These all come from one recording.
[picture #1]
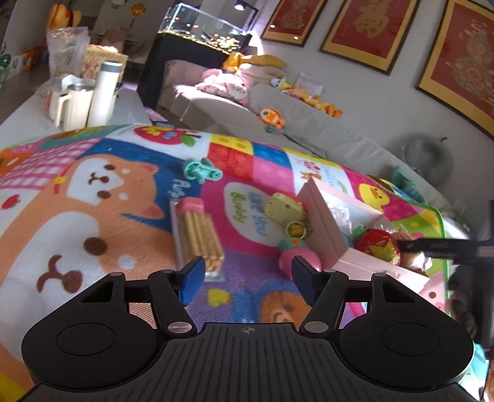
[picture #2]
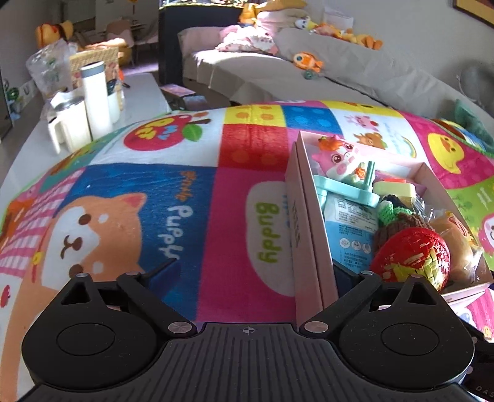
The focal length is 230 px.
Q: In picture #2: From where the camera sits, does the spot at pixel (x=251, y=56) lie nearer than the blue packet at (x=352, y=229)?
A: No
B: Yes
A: A: No
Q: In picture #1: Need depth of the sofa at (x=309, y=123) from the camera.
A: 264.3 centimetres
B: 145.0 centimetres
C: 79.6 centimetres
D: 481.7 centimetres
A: B: 145.0 centimetres
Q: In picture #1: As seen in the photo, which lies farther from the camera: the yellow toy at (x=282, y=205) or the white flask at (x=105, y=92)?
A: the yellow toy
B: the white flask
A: B: the white flask
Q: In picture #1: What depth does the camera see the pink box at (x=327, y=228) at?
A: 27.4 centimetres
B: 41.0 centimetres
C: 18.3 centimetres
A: A: 27.4 centimetres
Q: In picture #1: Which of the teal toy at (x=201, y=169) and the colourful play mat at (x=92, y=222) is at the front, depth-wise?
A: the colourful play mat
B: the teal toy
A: A: the colourful play mat
